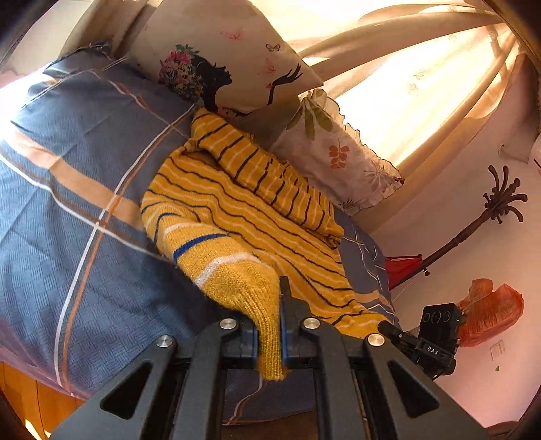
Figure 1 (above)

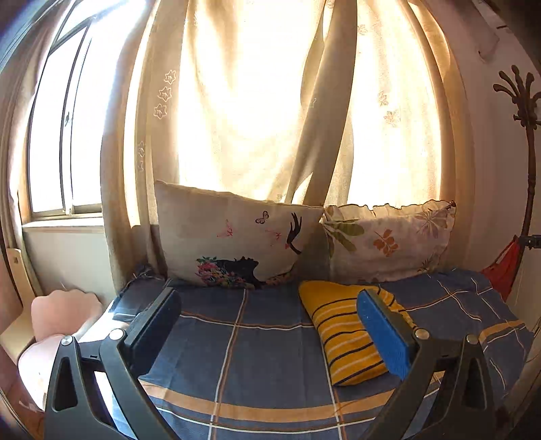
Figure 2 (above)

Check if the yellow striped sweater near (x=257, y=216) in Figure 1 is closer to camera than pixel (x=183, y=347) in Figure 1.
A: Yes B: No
B
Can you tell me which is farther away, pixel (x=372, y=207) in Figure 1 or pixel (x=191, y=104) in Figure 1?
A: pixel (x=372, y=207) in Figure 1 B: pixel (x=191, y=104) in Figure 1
A
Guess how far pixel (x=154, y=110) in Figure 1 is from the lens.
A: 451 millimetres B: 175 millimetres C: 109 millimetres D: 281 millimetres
D
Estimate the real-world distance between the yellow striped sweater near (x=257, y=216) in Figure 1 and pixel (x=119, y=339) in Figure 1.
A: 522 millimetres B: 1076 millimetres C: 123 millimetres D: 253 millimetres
D
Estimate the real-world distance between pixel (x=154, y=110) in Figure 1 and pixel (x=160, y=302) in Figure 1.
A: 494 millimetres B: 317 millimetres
B
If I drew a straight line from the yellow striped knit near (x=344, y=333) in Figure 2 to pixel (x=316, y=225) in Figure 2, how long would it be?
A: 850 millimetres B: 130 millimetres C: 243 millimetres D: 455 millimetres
C
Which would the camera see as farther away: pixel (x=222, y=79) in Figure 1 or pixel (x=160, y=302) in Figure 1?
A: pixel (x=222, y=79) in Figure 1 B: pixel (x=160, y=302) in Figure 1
A
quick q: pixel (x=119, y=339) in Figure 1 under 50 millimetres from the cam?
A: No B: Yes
A
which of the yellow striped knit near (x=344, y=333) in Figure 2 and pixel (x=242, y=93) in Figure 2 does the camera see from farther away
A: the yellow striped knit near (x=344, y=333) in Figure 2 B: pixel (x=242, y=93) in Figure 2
B
